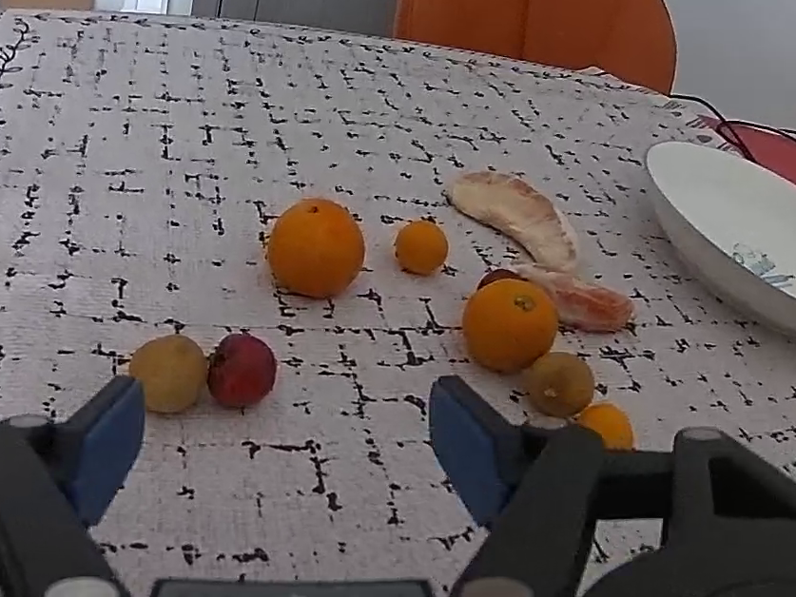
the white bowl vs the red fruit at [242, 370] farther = white bowl
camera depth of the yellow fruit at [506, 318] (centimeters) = 27.1
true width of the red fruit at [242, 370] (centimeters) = 2.4
